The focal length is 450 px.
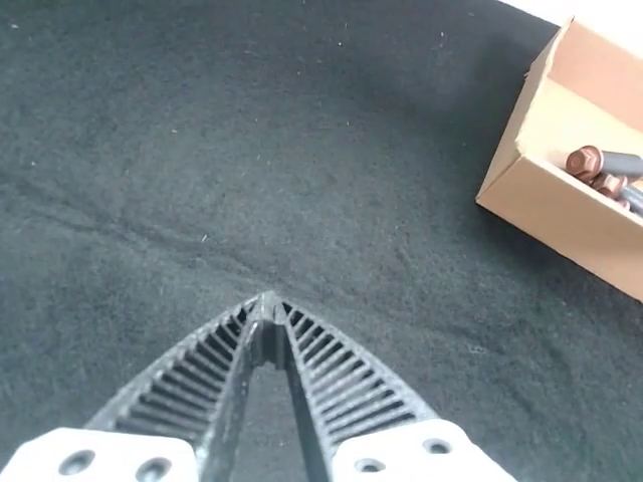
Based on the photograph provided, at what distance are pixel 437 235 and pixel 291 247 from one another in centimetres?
9.8

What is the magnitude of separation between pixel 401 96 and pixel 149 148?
200 mm

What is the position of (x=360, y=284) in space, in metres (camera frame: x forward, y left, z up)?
(0.263, -0.021, -0.026)

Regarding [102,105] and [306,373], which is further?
[102,105]

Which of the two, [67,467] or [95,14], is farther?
[95,14]

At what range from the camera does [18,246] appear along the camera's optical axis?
0.227 m

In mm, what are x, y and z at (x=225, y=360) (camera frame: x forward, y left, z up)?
(101, 22, -27)

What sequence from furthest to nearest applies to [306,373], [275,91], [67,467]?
1. [275,91]
2. [306,373]
3. [67,467]

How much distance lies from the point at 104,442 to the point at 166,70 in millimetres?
293

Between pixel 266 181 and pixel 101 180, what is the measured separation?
3.73 inches

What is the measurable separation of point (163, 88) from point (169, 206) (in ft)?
0.307

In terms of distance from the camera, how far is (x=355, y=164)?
315 millimetres

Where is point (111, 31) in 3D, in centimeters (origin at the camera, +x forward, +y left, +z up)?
(31.8, 14.8, 14.6)

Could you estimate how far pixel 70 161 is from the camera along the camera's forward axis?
258 millimetres

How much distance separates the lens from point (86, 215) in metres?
0.245

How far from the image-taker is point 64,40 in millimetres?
303

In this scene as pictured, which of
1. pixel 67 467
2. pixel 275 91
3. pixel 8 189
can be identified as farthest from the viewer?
pixel 275 91

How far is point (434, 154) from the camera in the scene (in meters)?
0.338

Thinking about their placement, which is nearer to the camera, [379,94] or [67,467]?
[67,467]

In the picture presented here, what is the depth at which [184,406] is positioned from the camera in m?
0.087

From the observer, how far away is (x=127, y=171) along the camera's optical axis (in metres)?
0.266

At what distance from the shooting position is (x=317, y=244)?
0.272 metres

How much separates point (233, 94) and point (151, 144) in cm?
7.2
